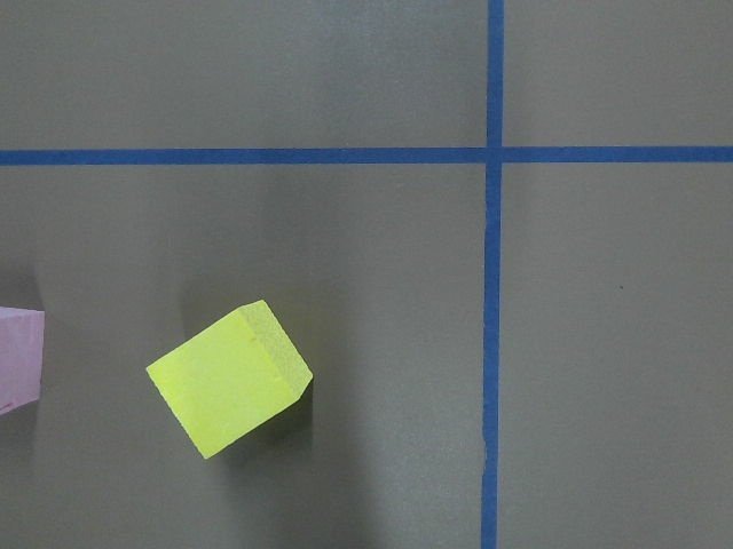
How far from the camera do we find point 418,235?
34.4cm

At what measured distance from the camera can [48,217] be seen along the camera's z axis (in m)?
0.355

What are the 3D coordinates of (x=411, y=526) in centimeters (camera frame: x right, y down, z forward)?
(3.0, 16.9, 35.0)

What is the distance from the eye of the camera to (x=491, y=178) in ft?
1.119

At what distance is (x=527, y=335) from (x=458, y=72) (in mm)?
176

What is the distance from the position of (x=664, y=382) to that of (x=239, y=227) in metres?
0.294

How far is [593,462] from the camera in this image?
0.343 meters

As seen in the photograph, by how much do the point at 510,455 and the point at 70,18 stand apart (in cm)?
41.1

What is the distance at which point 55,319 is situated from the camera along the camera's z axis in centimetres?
35.7

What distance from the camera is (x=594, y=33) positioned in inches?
13.22

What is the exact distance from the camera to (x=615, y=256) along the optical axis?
33.9 cm

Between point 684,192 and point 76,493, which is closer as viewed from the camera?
point 684,192

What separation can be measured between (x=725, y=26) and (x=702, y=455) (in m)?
0.275

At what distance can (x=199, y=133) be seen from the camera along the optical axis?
13.73 inches

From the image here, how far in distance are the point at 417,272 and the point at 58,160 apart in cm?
25.1

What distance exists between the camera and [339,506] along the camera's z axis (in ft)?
1.153

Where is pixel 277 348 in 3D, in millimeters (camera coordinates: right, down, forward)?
(-52, 44, 307)

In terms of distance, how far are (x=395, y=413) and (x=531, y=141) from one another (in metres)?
0.198

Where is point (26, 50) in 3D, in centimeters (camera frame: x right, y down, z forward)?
(-22.8, -14.9, 35.2)
